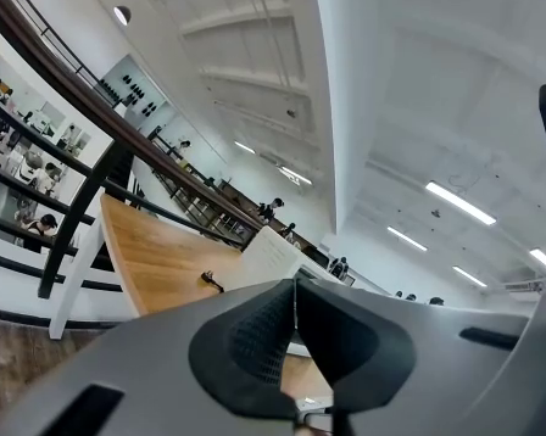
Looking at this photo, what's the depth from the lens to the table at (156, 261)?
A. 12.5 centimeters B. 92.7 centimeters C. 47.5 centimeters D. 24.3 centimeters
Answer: C. 47.5 centimeters
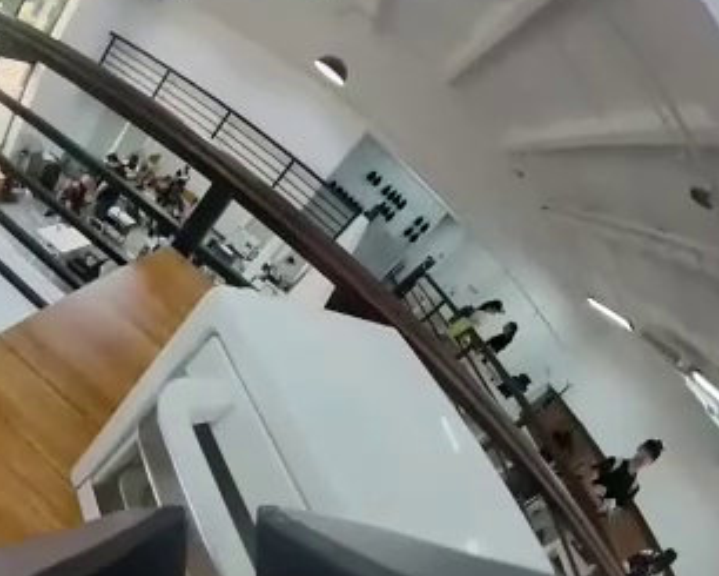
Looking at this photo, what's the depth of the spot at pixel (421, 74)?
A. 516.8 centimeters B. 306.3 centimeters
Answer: A. 516.8 centimeters
